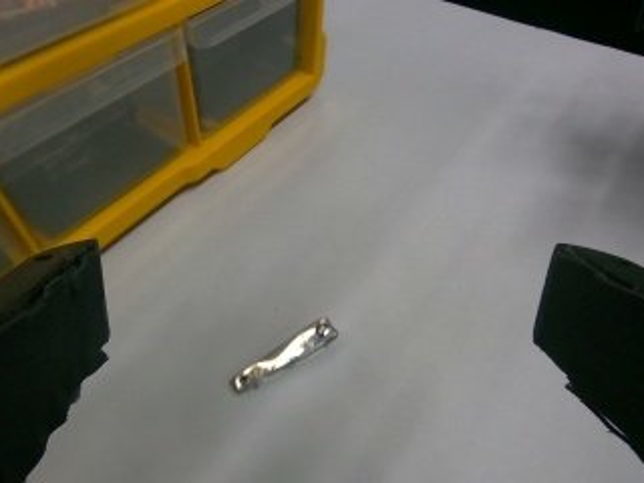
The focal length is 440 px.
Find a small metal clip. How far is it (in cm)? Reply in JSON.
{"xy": [284, 355], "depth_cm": 22.5}
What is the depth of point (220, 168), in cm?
30.8
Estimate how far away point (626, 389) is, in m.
0.07
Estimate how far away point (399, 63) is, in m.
0.41
